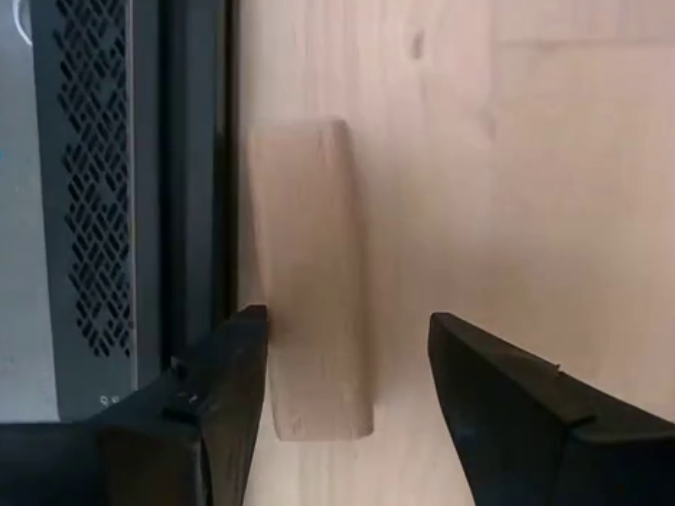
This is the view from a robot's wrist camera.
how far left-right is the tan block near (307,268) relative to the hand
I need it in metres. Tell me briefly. Close to 0.013 m to the left.
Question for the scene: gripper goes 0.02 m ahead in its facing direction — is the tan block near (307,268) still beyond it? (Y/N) N
